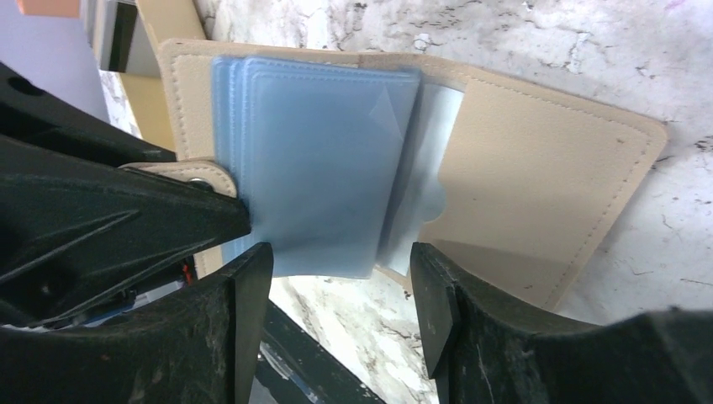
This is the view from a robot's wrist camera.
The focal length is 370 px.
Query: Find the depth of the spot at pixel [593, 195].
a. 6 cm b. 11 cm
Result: b.
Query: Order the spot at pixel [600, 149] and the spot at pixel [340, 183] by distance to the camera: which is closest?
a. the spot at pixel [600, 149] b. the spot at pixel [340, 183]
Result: a.
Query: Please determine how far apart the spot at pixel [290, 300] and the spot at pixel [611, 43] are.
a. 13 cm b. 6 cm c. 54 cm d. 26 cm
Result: d.
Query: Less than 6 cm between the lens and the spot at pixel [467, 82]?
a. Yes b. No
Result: b.
